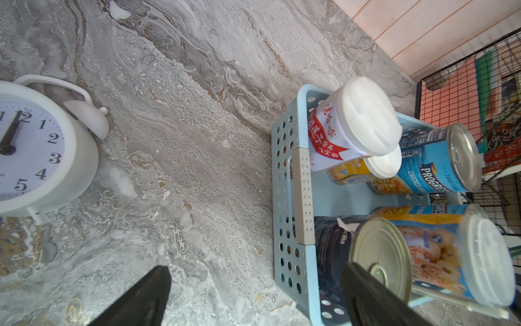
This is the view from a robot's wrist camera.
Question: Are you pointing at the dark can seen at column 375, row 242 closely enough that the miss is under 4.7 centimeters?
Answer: Nope.

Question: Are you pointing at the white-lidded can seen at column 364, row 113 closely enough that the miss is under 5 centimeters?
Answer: Nope.

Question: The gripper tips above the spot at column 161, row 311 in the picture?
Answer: Yep.

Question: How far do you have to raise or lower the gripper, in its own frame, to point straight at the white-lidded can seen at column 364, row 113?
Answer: 5.7 centimeters up.

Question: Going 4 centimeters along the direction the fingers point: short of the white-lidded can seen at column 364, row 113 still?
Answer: Yep.

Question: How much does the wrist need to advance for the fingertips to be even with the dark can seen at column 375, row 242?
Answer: 4.1 centimeters.

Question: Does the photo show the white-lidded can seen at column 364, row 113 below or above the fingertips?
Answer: Above.

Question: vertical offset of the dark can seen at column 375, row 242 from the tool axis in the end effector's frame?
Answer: 2.8 centimeters down.

